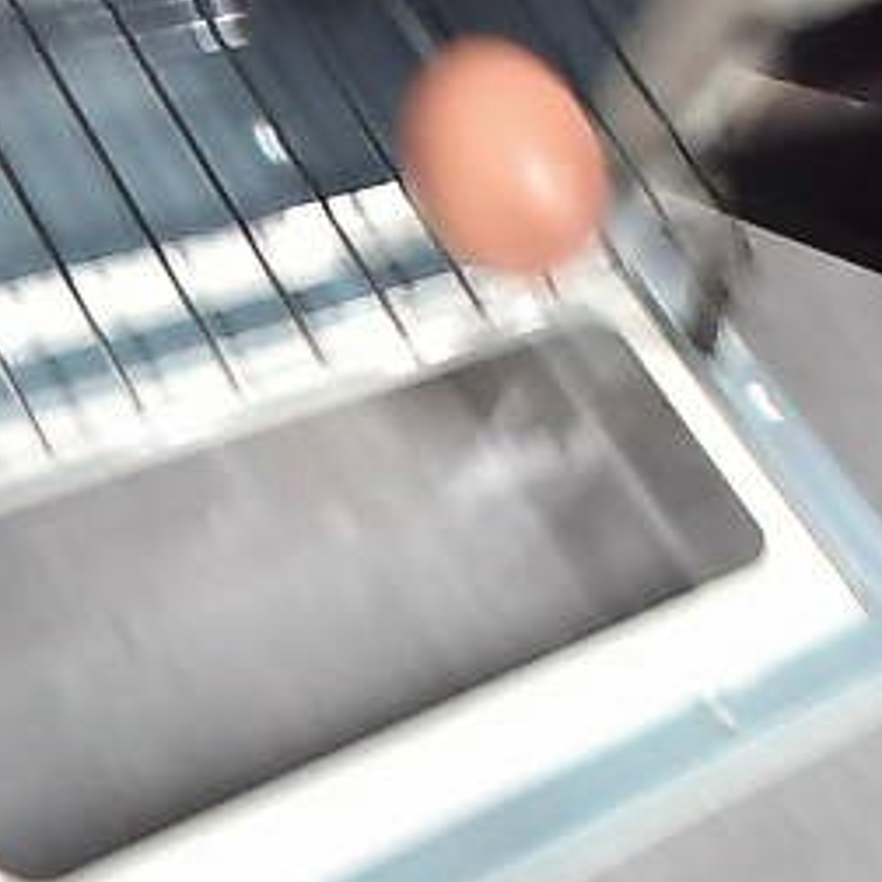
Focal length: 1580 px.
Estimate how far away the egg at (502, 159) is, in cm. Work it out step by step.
Physical span: about 4.3 cm
Edges: (422, 210), (582, 110)
Span in the image = sqrt((582 - 422)^2 + (210 - 110)^2) = 189 px
Distance = focal length * physical span / span in the image = 1580 * 4.3 / 189 = 35.9 cm
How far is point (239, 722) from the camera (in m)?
0.40
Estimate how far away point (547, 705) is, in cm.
42.5
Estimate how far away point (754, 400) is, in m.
0.51
